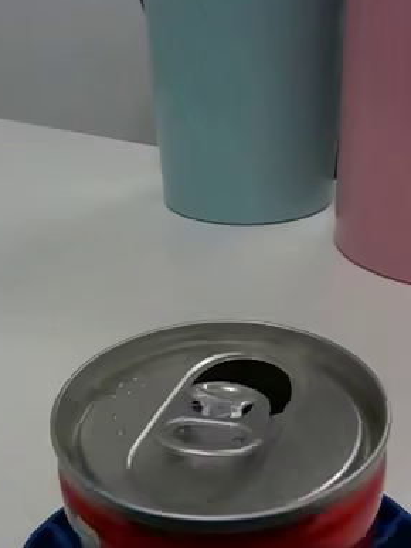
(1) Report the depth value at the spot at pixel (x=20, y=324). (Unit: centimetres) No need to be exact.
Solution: 32 centimetres
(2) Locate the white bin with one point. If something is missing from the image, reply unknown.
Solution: unknown
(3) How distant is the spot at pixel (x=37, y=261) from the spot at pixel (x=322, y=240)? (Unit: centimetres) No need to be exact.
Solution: 20 centimetres
